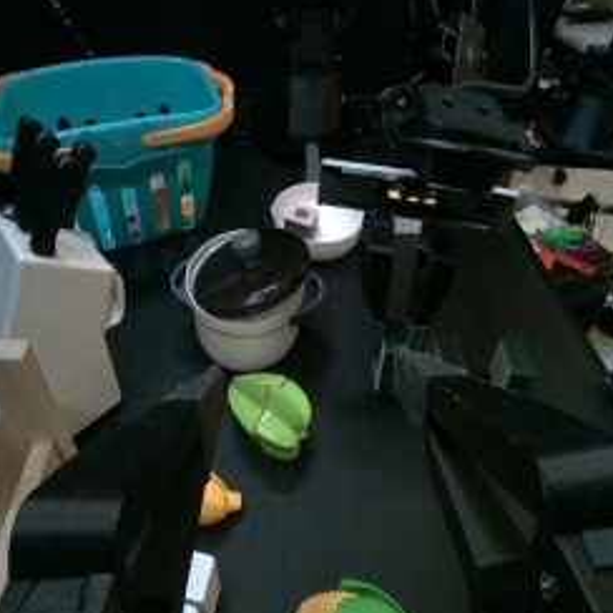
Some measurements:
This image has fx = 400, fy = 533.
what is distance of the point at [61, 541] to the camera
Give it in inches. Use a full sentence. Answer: Along the camera's viewing axis, the point at [61, 541] is 2.3 inches out.
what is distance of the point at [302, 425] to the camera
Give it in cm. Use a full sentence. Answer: The point at [302, 425] is at a depth of 34.0 centimeters.
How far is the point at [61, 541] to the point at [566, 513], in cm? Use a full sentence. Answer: The vector from the point at [61, 541] to the point at [566, 513] has a length of 7.5 centimeters.
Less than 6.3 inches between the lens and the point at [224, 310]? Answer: nope
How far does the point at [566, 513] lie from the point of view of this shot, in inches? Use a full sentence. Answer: Measured from the camera, the point at [566, 513] is 2.2 inches away.
